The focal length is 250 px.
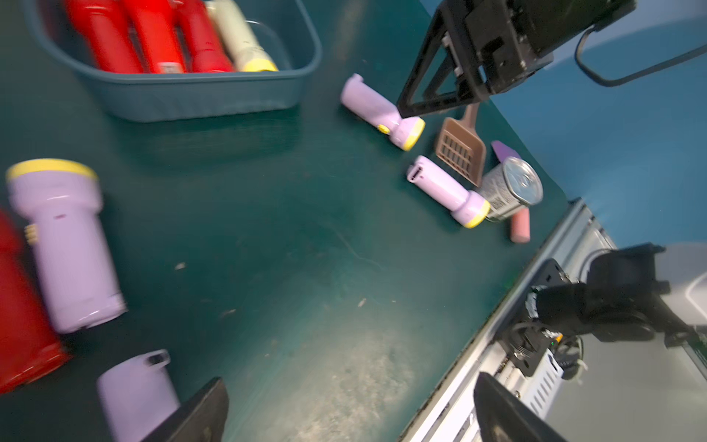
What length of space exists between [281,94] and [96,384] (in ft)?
0.96

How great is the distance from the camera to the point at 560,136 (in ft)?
1.51

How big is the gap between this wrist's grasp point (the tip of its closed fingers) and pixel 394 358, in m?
0.20

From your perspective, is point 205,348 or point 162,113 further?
point 162,113

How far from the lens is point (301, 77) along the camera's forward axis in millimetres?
264

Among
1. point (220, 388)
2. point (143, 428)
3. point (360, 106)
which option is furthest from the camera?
point (360, 106)

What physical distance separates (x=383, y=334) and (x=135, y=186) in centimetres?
28.4

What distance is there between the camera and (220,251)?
0.795 ft

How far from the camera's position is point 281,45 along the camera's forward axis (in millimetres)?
343

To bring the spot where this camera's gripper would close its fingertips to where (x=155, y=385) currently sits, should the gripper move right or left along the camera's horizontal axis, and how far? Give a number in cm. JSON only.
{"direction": "left", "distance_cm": 13.8}

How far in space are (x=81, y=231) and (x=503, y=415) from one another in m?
0.27

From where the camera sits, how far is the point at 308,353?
0.24 m

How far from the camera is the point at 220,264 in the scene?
9.40 inches

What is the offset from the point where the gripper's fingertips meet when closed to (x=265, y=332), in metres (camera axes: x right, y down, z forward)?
(-0.081, 0.041, 0.141)

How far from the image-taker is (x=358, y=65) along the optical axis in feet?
1.27

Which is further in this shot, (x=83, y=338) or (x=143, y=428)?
(x=83, y=338)

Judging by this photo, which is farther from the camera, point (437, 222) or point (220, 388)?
point (437, 222)

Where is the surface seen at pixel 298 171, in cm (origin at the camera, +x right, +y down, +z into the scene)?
(-6.3, -6.6, 29.8)

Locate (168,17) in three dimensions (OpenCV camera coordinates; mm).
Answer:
(-187, -206, 255)

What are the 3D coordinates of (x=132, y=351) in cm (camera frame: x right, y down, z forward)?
(-17.5, 9.1, 19.8)

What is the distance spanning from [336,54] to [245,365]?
0.40m

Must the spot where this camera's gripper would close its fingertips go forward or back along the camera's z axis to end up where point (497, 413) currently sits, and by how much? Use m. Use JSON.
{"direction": "back", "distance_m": 0.019}

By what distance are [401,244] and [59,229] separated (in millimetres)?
311

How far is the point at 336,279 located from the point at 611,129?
519mm

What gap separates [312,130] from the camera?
0.32 m

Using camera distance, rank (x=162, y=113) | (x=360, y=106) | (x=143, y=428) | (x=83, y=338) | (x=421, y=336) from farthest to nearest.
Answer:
(x=360, y=106)
(x=421, y=336)
(x=162, y=113)
(x=83, y=338)
(x=143, y=428)

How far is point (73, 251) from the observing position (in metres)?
0.17
